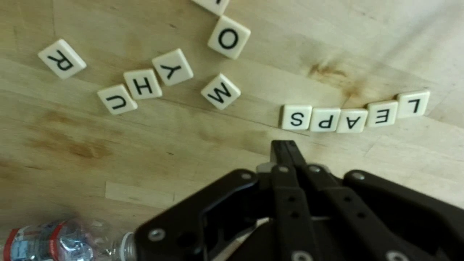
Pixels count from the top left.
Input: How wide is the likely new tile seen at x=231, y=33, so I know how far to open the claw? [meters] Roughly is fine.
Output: Roughly 0.02 m
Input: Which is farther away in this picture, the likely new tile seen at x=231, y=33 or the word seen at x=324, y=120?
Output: The word
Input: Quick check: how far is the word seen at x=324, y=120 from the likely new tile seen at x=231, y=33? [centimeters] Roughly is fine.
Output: Roughly 9 cm
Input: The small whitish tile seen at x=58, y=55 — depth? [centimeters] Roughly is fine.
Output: Roughly 15 cm
